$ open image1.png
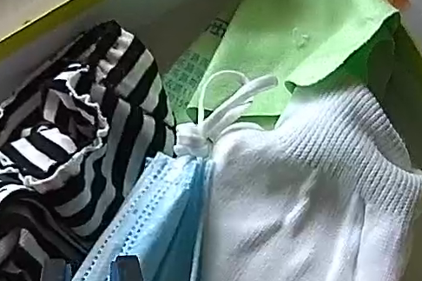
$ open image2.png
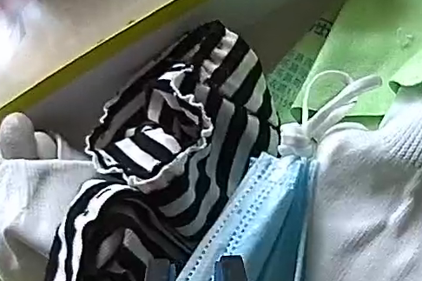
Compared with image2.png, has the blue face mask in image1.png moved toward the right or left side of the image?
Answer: Left.
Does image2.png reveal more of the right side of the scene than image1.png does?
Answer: No.
